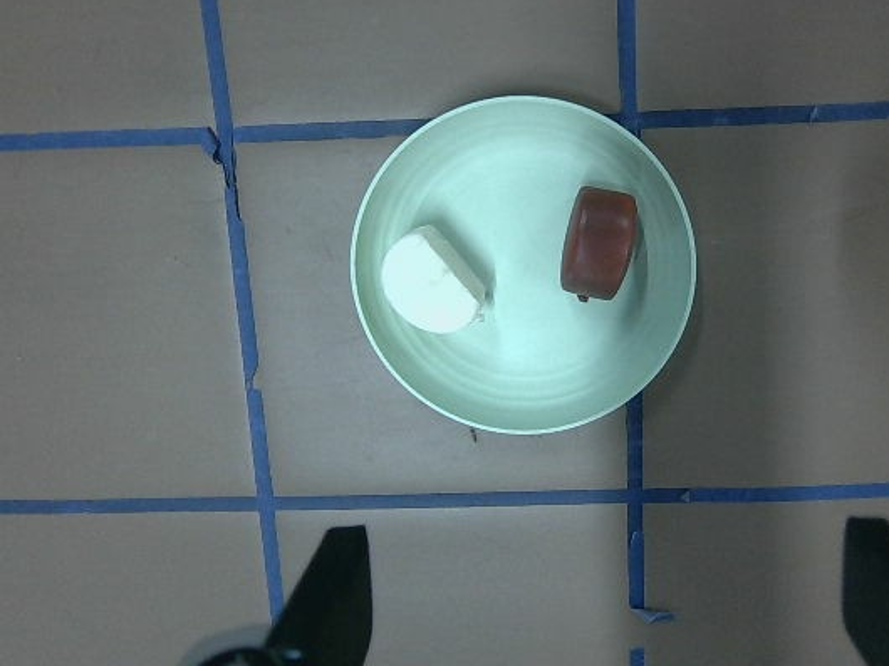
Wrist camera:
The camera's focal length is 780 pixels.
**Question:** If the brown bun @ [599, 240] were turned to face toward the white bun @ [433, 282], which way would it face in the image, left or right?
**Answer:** left

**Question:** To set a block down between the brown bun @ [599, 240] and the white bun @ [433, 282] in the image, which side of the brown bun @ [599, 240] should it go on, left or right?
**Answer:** left

